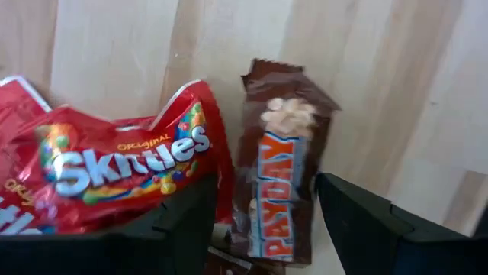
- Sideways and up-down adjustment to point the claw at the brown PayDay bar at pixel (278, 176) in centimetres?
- right by 0.3 cm, then up by 1.0 cm
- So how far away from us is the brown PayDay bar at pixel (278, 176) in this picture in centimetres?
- 9.6 cm
